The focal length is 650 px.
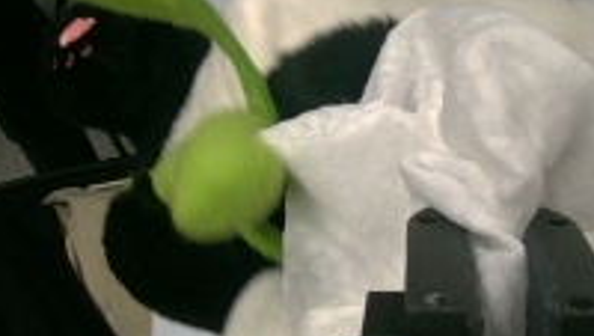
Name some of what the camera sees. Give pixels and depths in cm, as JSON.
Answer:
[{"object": "white tissue", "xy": [461, 135], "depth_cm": 10.2}]

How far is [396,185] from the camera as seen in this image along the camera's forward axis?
0.354ft

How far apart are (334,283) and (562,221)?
1.55 inches

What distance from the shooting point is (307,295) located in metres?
0.111

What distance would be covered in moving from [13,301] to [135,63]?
222 mm

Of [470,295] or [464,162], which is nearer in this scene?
[470,295]

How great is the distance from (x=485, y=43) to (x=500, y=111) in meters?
0.015

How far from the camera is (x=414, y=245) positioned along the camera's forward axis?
0.090 meters

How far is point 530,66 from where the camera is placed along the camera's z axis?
4.14 inches

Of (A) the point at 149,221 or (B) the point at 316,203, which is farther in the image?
(A) the point at 149,221

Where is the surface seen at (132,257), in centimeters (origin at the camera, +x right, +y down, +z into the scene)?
(-4.2, 2.4, 18.1)

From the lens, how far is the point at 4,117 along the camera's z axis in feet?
1.872

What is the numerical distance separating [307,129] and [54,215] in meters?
0.357

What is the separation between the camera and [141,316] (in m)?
0.376

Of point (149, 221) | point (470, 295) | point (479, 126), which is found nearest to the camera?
point (470, 295)

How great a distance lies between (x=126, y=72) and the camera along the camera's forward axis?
197mm

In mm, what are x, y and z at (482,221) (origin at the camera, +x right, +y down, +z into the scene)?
(28, 8, 94)

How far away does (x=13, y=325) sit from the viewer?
357 millimetres
